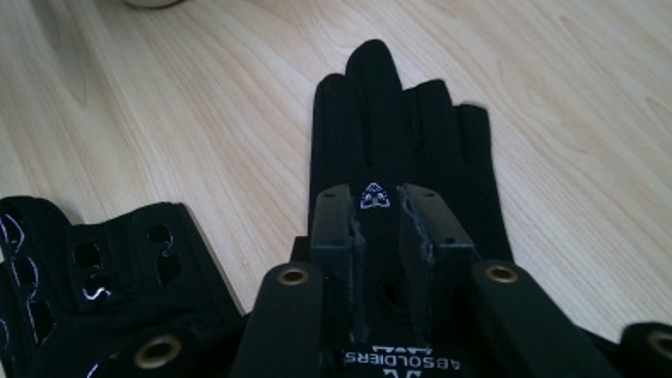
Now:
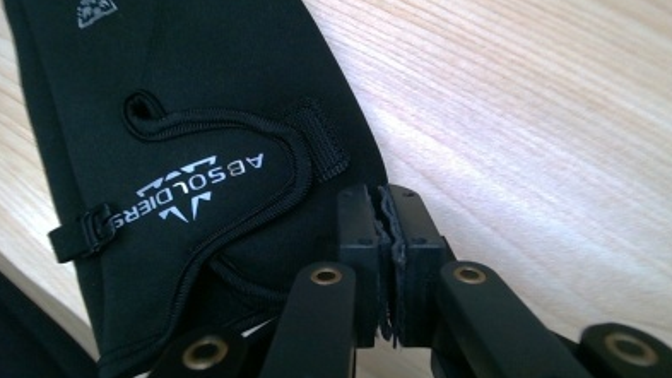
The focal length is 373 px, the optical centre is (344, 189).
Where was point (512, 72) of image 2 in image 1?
hidden
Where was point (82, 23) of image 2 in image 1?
[364, 204]
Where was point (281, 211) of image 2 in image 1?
out of view
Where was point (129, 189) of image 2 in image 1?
[372, 344]
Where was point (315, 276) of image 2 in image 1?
on the gripper
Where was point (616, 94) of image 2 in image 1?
out of view
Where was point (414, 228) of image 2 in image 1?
on the gripper
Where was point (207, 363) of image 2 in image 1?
on the gripper
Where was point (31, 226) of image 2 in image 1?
hidden
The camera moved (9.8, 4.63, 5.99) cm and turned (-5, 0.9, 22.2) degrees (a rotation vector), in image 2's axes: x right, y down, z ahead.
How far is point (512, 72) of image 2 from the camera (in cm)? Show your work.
Same point in image 1: hidden, so can't triangulate
Depth ≈ 12.6 cm
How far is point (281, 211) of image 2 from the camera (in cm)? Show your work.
Same point in image 1: out of view, so can't triangulate
Depth ≈ 9.1 cm
